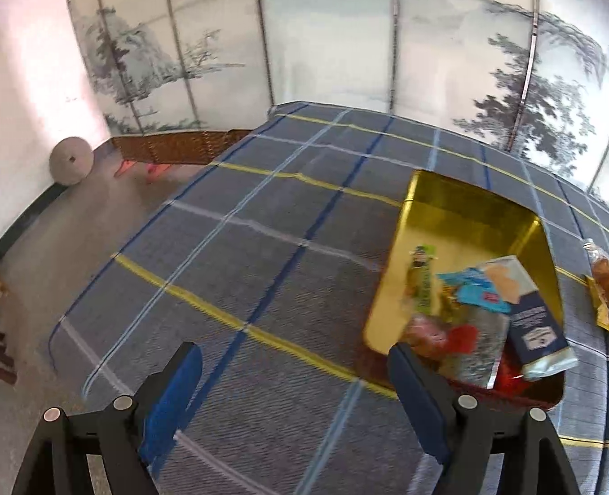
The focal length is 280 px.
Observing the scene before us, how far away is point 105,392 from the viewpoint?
0.172 m

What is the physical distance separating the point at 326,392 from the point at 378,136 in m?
0.440

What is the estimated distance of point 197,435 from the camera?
158 millimetres

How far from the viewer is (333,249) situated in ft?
0.917

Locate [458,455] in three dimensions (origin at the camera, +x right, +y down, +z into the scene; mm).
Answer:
(38, 49, 45)

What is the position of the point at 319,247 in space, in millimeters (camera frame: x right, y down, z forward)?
(15, 0, 282)

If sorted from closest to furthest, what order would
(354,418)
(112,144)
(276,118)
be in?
1. (354,418)
2. (276,118)
3. (112,144)

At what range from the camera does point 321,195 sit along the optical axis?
13.56 inches

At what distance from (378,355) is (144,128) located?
73.82 inches

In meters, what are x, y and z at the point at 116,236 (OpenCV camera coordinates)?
(-1.059, -0.082, 1.311)

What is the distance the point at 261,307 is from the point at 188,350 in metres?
0.144

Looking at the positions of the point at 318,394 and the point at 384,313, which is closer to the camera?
the point at 318,394

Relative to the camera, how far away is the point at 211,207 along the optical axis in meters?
0.340

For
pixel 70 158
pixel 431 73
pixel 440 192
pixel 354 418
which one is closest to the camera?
pixel 354 418

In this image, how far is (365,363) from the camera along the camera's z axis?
0.645ft

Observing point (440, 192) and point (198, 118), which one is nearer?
point (440, 192)

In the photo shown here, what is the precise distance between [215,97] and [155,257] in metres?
1.176

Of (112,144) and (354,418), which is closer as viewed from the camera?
(354,418)

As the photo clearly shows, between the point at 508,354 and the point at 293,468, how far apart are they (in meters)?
0.171

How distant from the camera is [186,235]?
0.306 metres

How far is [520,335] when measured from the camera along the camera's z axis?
14.6 centimetres

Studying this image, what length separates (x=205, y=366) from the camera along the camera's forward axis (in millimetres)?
198

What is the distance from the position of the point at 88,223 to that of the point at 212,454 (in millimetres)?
1907
